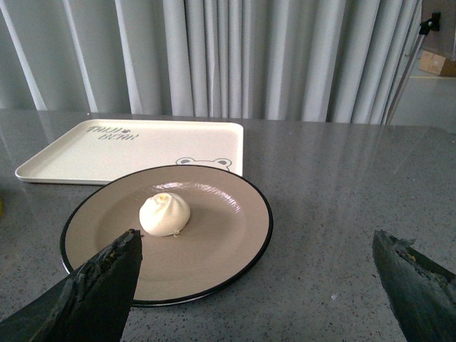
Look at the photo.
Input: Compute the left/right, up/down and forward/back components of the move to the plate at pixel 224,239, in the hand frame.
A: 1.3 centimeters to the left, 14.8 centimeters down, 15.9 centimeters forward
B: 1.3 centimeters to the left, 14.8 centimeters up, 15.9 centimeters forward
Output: A: 1.3 centimeters to the left, 14.8 centimeters down, 15.9 centimeters forward
